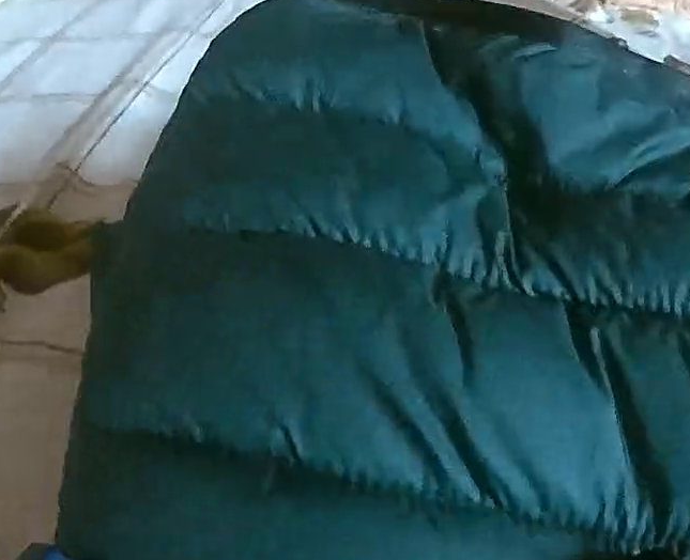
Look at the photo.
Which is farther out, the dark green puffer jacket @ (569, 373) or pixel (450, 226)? Pixel (450, 226) is farther.
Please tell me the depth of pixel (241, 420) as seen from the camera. 10.9 centimetres or so.
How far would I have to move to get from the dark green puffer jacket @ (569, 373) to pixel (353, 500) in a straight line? 4.3 centimetres
